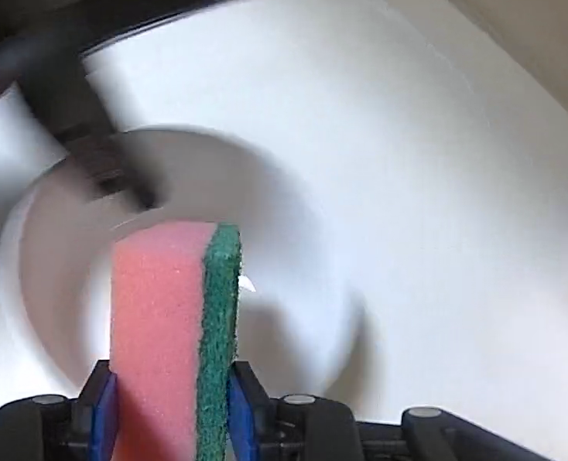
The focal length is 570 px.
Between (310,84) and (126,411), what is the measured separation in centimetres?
35.5

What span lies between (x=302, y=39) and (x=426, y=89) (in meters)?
0.115

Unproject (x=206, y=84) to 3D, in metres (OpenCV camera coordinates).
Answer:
(-0.053, -0.103, 0.403)

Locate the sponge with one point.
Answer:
[175,346]

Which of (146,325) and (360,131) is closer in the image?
(146,325)

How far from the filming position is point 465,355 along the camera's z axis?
14.04 inches

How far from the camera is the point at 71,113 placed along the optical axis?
0.187 meters

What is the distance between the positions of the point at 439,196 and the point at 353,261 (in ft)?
0.338

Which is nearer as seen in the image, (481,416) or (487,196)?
(481,416)

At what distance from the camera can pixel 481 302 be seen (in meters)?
0.384

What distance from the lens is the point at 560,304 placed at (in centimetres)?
40.9

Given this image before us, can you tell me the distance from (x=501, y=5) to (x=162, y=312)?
45.2 centimetres

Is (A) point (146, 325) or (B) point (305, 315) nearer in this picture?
(A) point (146, 325)

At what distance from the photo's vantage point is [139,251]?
126 millimetres

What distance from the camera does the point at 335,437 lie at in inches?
3.40

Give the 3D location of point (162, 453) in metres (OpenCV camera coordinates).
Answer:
(-0.026, 0.050, 0.123)

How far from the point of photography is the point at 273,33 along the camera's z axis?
0.459 m

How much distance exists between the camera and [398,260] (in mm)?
376
